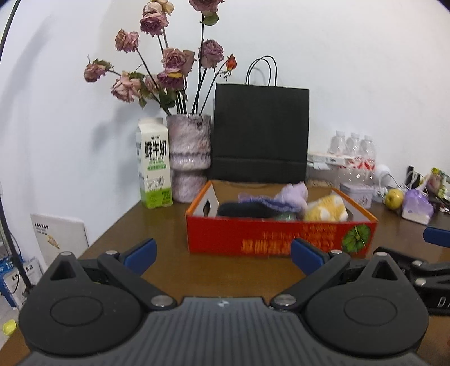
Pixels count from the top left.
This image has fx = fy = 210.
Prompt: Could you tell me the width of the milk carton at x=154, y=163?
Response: 79 millimeters

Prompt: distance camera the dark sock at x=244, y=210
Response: 307 millimeters

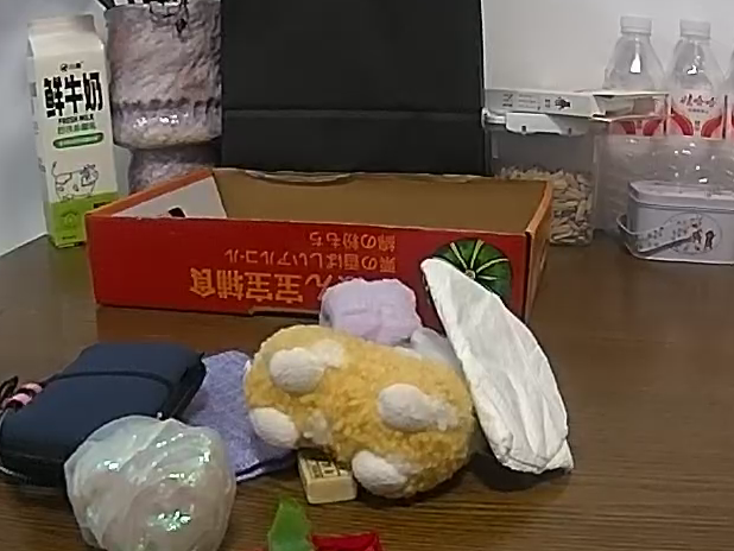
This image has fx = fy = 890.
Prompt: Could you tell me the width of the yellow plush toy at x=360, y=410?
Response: 56 millimeters

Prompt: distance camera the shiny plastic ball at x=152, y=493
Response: 312 millimeters

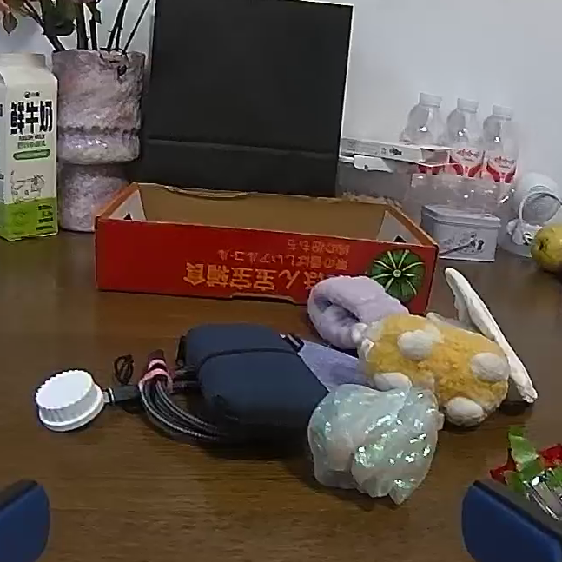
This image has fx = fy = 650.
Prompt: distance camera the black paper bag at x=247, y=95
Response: 786 millimeters

